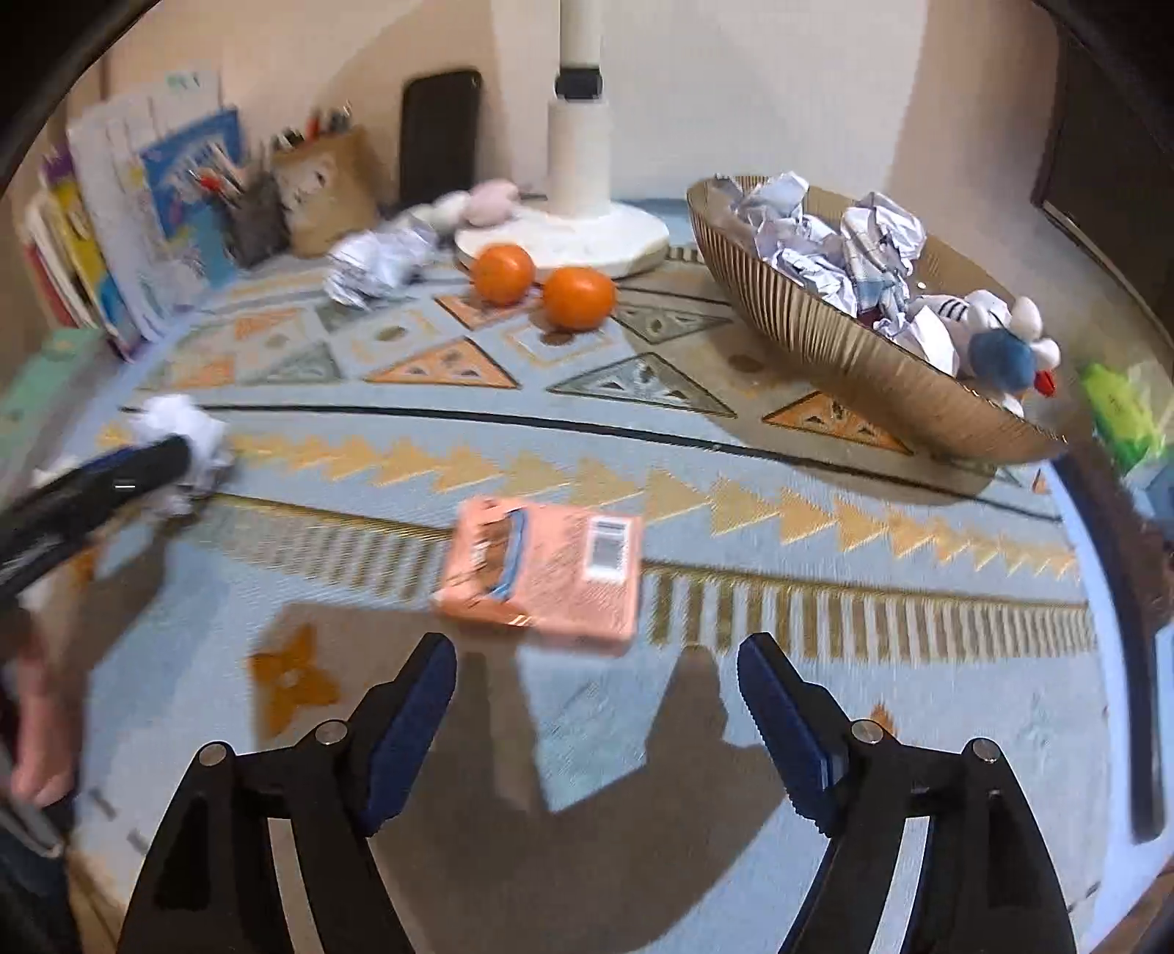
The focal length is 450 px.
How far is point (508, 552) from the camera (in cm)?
13.0
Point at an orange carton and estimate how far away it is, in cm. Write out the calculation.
Position in the image: (560, 571)
Opposite edges: (449, 552), (637, 585)
Size in pixels = sqrt((637 - 449)^2 + (585 - 552)^2) = 191 px
Physical size: about 5.6 cm
Depth = focal length * physical size / size in pixels = 450 * 5.6 / 191 = 13.2 cm
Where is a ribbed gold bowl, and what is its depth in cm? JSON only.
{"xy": [894, 389], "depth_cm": 13.3}
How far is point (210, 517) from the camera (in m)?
0.16
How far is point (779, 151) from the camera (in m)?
0.27
